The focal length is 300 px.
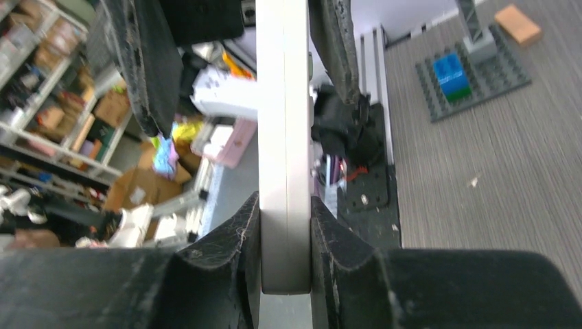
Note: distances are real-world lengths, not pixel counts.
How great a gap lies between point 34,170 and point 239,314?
165.10 inches

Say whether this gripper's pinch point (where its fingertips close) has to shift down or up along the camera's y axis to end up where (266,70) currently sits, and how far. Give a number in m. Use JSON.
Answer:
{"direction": "up", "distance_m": 0.051}

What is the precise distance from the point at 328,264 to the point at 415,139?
43.0 cm

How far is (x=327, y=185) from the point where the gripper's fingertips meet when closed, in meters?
0.387

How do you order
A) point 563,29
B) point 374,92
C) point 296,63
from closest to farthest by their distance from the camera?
1. point 296,63
2. point 563,29
3. point 374,92

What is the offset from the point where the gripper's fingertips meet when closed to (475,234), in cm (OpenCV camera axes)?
(21.8, 6.4, 19.5)

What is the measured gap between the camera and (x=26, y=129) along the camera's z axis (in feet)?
8.934

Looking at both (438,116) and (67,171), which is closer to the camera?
(438,116)

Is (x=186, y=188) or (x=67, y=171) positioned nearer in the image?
(x=186, y=188)

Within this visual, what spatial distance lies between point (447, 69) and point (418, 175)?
0.509 ft

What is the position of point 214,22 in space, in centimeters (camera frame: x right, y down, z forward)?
(-4.1, -7.5, 15.4)

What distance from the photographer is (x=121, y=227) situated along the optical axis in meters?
0.875

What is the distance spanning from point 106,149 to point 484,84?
3600mm

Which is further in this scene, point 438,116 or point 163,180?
point 163,180

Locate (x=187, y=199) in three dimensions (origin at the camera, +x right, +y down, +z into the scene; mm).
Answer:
(-287, 91, 805)

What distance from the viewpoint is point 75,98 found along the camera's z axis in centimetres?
303.0

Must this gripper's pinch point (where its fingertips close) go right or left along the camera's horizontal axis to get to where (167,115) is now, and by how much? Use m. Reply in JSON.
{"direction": "left", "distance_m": 0.043}

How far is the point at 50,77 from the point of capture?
2.923 meters

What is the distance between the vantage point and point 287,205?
0.352 feet

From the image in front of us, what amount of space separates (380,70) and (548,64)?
0.848 feet

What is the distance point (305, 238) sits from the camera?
10.8cm

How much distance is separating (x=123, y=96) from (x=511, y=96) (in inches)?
149.07

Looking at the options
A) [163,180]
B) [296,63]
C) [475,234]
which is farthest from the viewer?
[163,180]

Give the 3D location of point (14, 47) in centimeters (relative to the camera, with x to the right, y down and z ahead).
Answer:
(-260.6, -110.4, 275.6)

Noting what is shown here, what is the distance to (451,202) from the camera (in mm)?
379

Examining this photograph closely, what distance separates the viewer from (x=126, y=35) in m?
0.100

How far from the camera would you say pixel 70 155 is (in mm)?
2901
